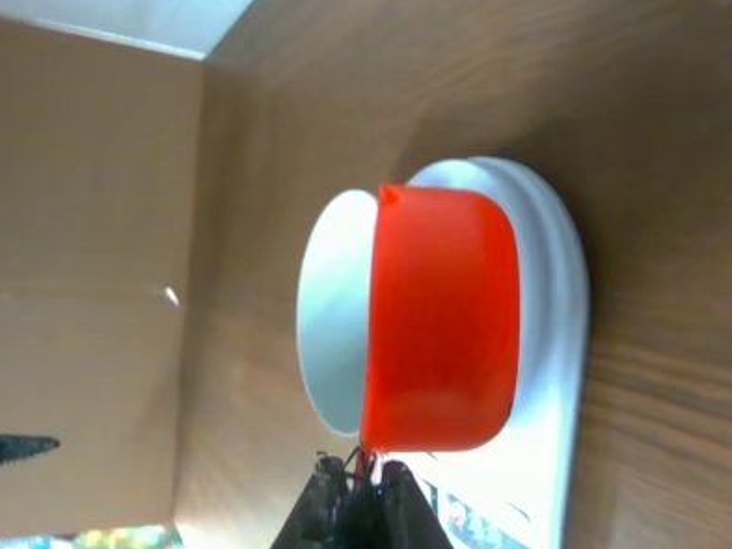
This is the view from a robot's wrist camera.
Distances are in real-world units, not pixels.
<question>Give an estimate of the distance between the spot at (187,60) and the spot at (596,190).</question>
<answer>36.6 in</answer>
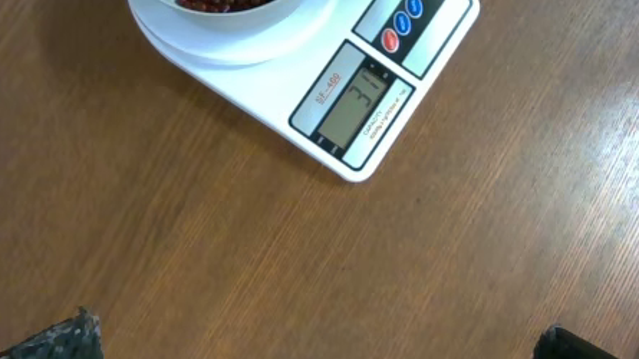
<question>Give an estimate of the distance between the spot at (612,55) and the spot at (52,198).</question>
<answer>15.5 in</answer>
